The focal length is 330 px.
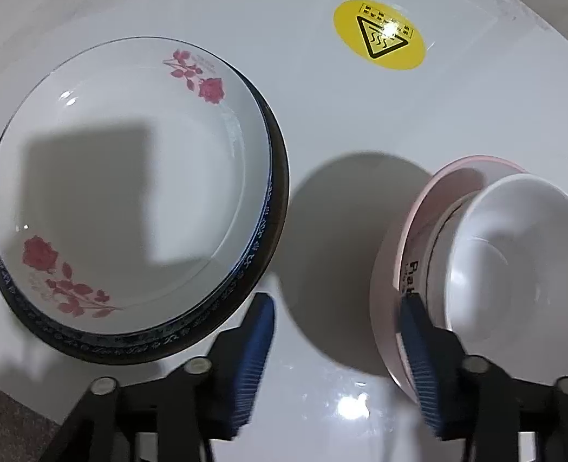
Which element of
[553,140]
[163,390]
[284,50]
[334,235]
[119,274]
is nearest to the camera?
[163,390]

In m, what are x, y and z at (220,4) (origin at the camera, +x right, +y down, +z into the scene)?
(-0.065, -0.197, 0.242)

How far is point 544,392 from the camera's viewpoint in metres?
0.057

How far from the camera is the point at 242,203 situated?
6.58 inches

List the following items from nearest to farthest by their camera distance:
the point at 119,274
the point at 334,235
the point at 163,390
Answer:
the point at 163,390, the point at 119,274, the point at 334,235

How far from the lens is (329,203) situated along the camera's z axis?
8.62 inches

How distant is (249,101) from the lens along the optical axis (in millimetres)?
177

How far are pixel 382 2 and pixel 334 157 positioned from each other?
20.8 cm

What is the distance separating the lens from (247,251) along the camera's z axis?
0.159m

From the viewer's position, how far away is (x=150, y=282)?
16.8 cm

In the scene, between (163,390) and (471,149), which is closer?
(163,390)

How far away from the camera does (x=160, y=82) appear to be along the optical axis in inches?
7.44

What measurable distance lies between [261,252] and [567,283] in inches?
6.93

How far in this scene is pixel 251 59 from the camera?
234 mm

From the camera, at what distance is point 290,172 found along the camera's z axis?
0.717ft

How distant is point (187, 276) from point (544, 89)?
1.561ft

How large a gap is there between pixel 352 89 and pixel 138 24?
0.193m

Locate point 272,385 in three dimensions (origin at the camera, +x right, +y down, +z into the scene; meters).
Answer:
(-0.010, 0.093, 0.186)

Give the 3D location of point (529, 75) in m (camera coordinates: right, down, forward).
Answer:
(0.319, -0.208, 0.317)

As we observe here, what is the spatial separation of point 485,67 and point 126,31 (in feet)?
1.213

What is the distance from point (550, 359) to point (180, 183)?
23.6 cm

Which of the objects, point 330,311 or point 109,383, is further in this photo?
point 330,311
